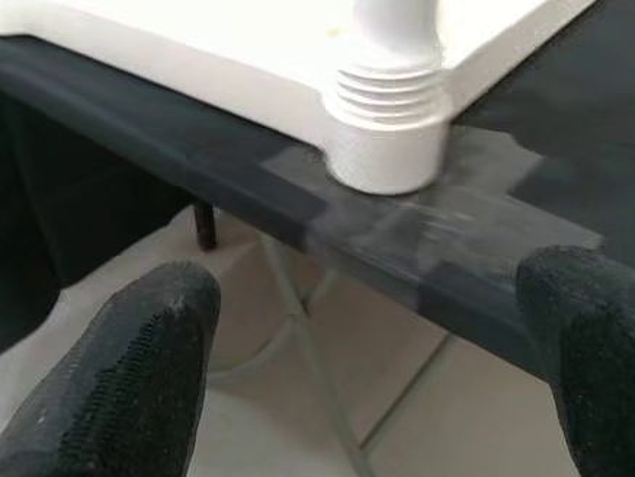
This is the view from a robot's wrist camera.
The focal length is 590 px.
Out of the surface at (433, 227) and the surface at (602, 279), the one further from the camera is the surface at (433, 227).
As the crow flies, the surface at (122, 418) to the surface at (433, 227) is 7 in.
From the viewpoint of this photo, the surface at (130, 112) is 13 in away.
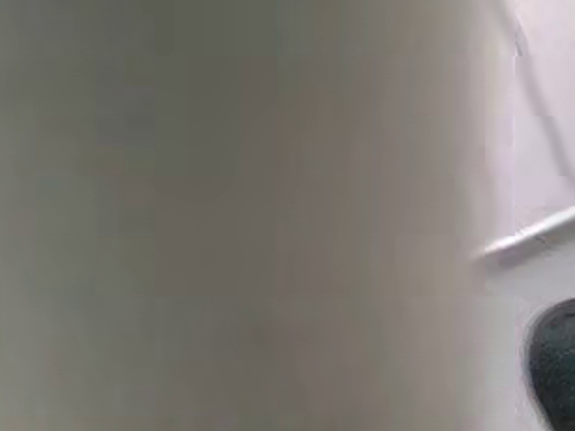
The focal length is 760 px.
From the viewpoint of this photo, the surface at (90, 186) is 2 in away.
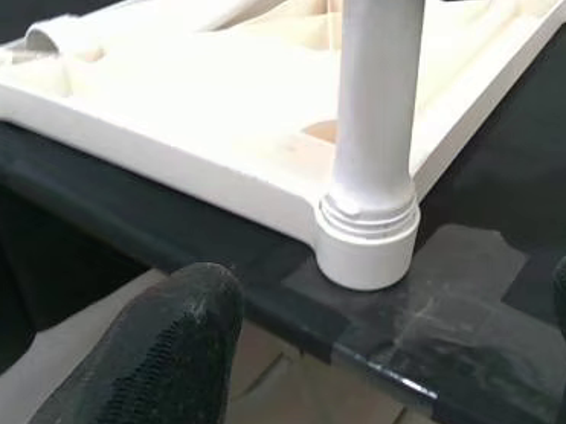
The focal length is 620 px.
From the viewpoint of this photo, the surface at (536, 368) is 11 in away.
